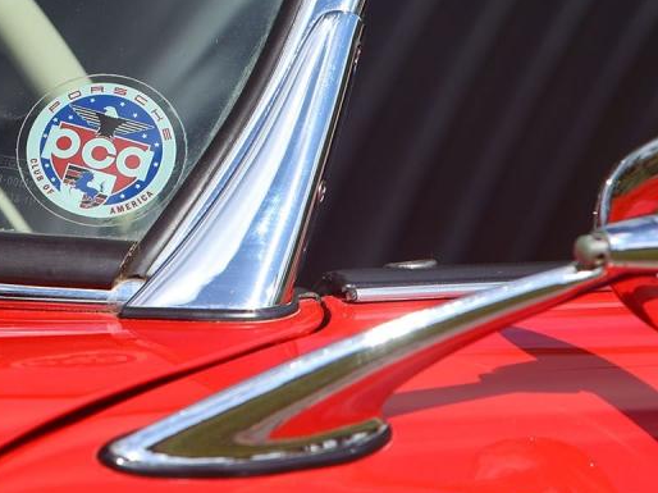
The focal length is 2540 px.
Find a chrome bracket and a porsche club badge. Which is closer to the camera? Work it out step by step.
Chrome bracket: pixel (385, 360), depth ≈ 98.4 cm
Porsche club badge: pixel (101, 149), depth ≈ 110.5 cm
Comparison: 98.4 < 110.5
Closer to the camera: chrome bracket
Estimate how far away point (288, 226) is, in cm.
107.1
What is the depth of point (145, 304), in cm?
107.2
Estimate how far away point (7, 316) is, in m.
1.075
